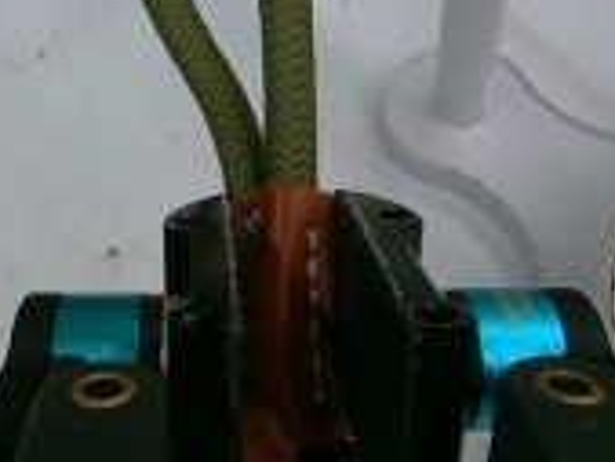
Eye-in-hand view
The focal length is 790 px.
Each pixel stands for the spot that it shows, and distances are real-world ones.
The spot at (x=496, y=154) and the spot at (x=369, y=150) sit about 5 centimetres from each other.
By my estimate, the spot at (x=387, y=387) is 9 centimetres from the camera.
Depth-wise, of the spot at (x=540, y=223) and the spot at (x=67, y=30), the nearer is the spot at (x=540, y=223).
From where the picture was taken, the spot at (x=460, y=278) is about 30 centimetres away.
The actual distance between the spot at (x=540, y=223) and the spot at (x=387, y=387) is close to 22 centimetres.
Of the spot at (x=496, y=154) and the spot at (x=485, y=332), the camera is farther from the spot at (x=496, y=154).
